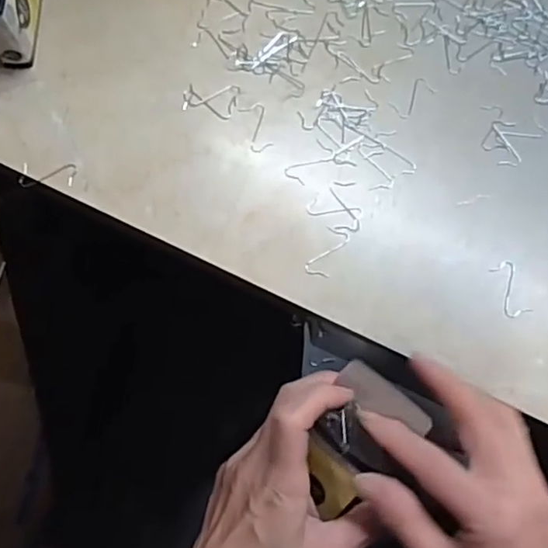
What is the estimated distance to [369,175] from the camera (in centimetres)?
39.0

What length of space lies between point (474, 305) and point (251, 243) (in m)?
0.144

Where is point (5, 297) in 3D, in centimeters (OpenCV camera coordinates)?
(-21.0, 1.8, 47.7)

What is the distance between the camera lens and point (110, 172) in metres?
0.391

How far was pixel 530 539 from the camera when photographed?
266 millimetres

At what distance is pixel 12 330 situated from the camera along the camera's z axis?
0.507 meters

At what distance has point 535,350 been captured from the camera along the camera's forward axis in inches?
14.07

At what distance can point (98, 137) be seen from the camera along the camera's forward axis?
0.399 metres

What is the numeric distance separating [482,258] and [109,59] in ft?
0.953

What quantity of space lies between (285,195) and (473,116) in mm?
146

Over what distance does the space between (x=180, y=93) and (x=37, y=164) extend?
105 millimetres

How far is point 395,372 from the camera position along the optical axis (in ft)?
1.227

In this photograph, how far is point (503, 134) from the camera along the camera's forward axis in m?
0.401

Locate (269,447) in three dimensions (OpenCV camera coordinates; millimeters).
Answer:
(-1, 88, 305)

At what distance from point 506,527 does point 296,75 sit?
0.305 m

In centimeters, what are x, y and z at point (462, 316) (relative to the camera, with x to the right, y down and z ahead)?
(11.8, 2.6, 36.3)

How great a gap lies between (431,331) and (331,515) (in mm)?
122

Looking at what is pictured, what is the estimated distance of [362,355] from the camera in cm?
38.0
